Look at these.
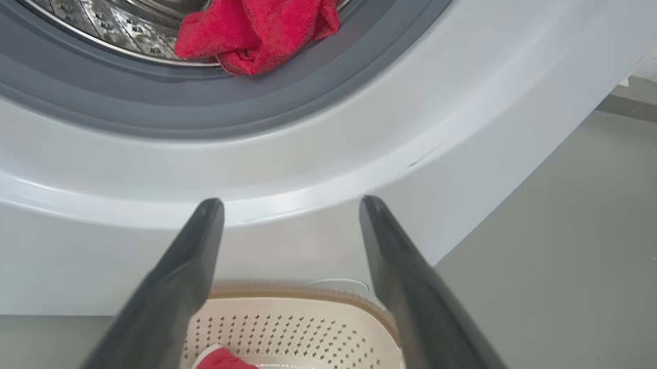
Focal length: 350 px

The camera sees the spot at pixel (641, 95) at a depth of 1.313 m.
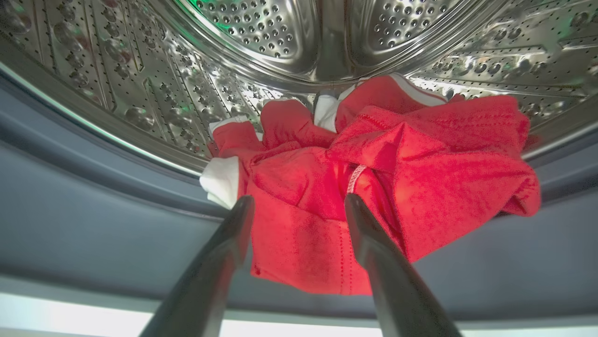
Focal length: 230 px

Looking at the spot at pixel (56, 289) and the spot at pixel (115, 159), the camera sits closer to the spot at pixel (56, 289).
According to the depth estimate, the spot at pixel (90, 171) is 0.142 m from the camera.
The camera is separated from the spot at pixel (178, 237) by 0.160 m.
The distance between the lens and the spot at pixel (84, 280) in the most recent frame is 0.115 m.
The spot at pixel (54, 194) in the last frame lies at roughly 0.121 m from the camera.
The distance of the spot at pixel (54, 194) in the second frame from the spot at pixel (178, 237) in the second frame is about 0.074 m.
